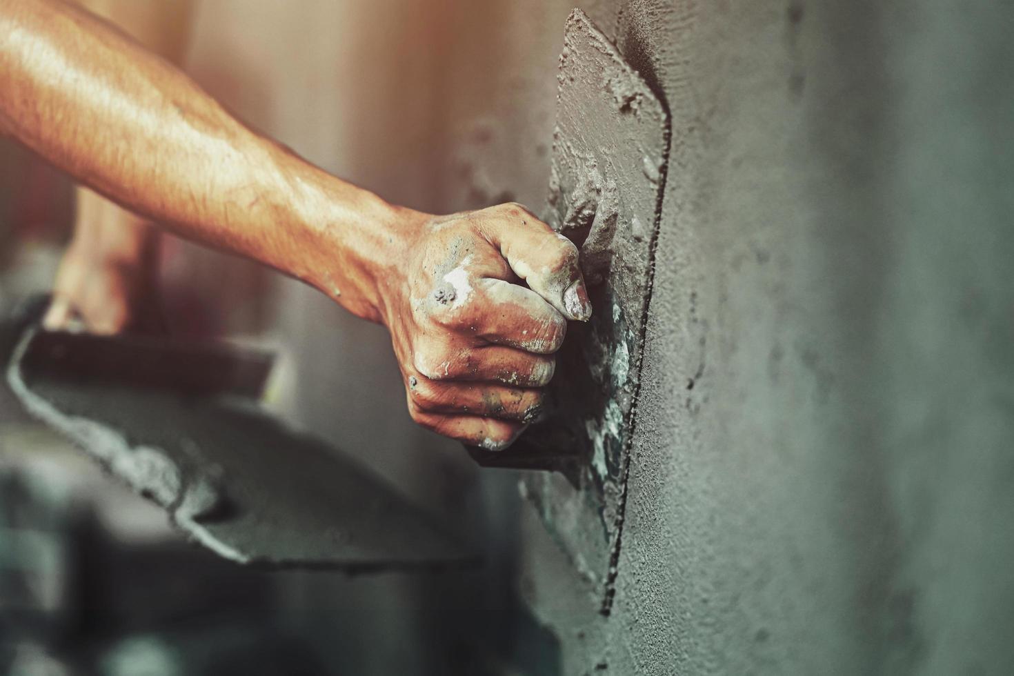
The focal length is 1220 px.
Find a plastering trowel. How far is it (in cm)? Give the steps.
Location: (619, 297)
Opposite edges: (603, 609), (619, 25)
Size in pixels = √((619 − 603)² + (609 − 25)²) = 584 px
True size ≈ 26.0 cm
Depth = focal length × true size ÷ size in pixels = 1220 × 26.0 ÷ 584 = 54.3 cm
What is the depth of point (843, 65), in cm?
41.8
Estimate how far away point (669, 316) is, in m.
0.51
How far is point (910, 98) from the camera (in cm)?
40.0
